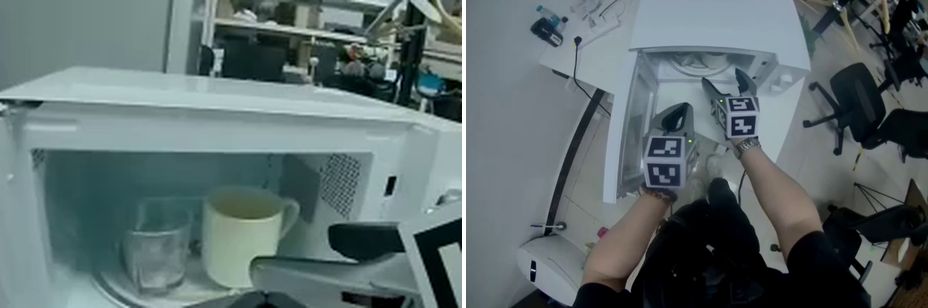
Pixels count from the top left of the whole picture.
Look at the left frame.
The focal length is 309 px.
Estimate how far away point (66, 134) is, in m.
0.182
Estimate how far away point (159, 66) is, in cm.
74.3
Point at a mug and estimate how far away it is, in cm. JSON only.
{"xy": [239, 237], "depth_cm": 29.7}
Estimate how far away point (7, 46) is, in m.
0.679
